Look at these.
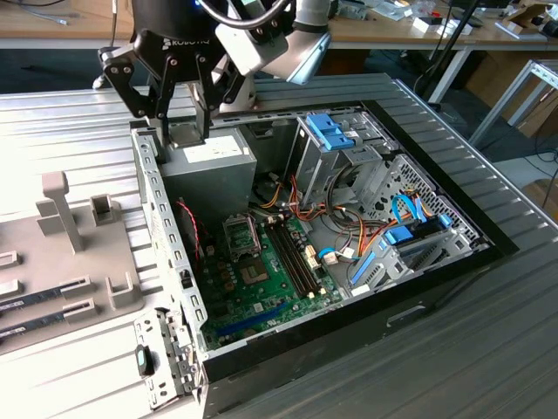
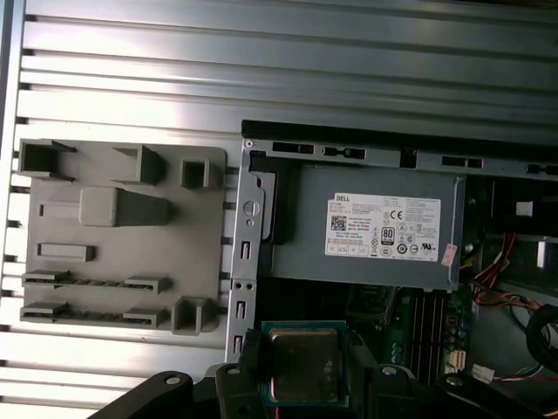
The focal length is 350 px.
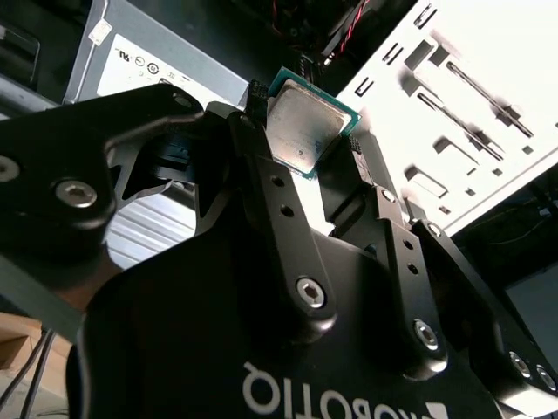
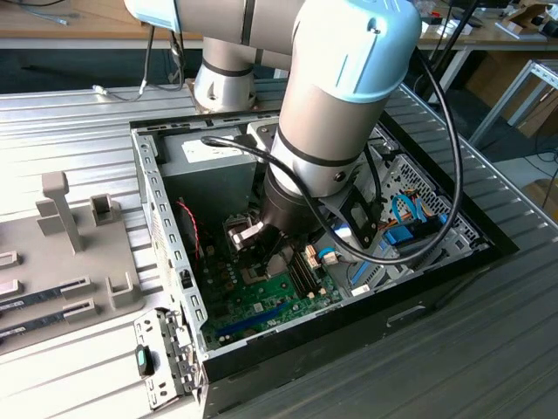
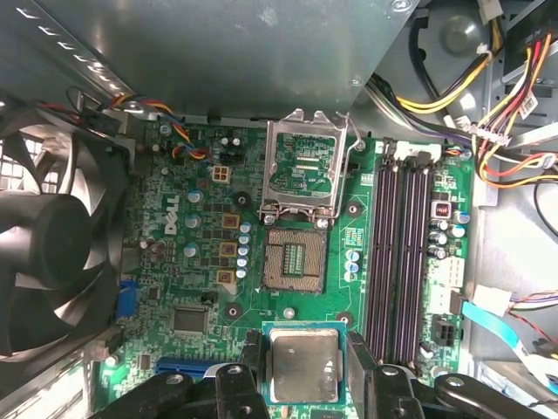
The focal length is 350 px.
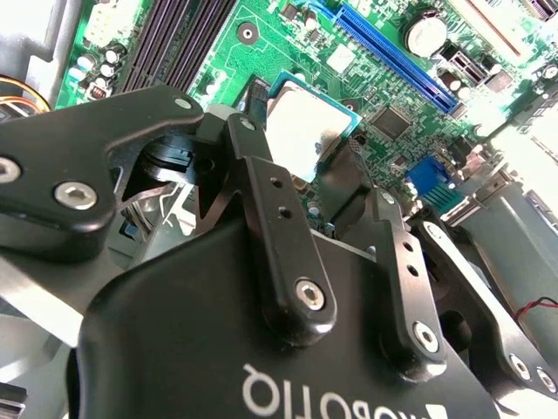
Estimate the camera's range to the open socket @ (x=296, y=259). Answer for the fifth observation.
22.9 centimeters
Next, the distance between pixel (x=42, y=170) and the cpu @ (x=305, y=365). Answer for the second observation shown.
36.8 centimeters
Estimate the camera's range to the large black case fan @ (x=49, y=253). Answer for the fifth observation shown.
12.5 centimeters
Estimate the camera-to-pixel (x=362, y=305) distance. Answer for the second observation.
37.2 centimeters
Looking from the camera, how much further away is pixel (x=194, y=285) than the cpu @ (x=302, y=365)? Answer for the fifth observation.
7.9 centimeters
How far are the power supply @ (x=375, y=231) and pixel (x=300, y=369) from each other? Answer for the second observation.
11.8 centimeters
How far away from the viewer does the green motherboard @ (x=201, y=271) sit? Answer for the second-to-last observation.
23.1 centimeters
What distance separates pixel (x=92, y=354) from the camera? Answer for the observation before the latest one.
20.4 centimeters
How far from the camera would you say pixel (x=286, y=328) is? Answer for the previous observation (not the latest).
15.5 centimeters
